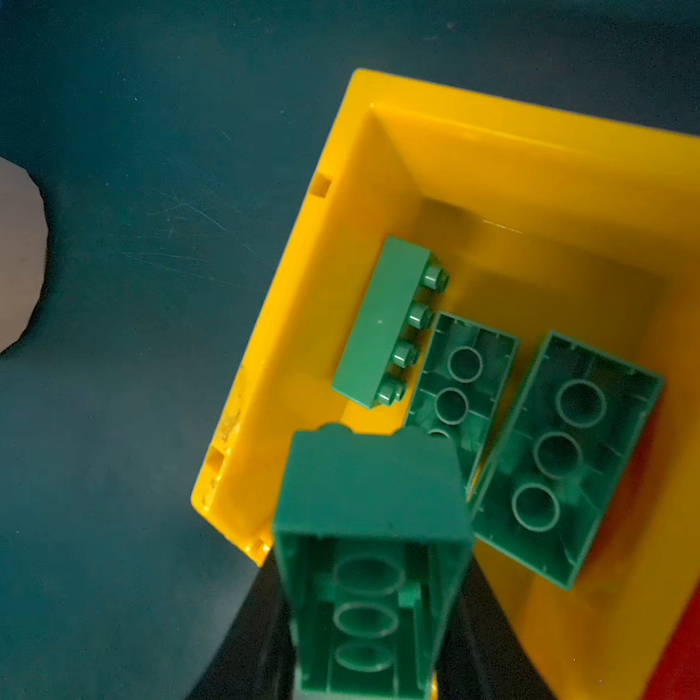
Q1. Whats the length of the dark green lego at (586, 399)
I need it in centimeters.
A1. Roughly 6.4 cm at its longest.

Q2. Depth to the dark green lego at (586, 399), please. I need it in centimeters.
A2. Roughly 11.7 cm.

